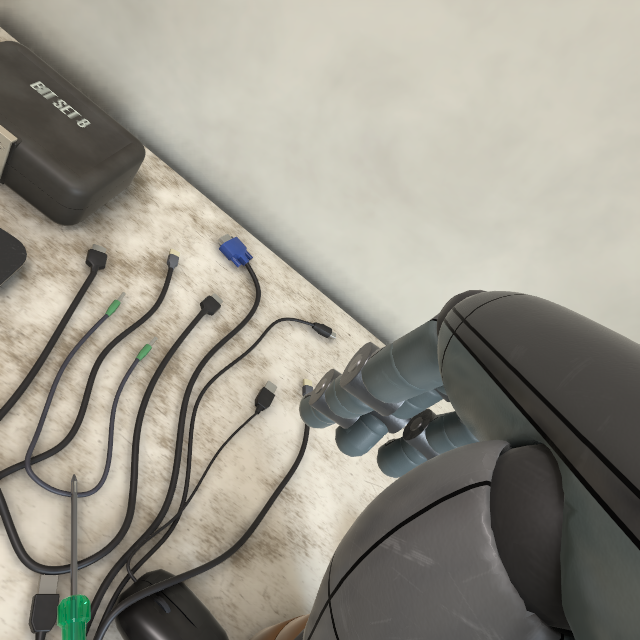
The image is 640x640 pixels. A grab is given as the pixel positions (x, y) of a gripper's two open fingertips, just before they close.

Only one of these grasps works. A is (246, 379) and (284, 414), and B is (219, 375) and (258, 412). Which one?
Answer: A

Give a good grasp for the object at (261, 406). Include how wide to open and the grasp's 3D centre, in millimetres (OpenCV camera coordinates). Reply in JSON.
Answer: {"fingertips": [[238, 386], [286, 410]], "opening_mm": 60, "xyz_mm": [-60, 82, 596]}

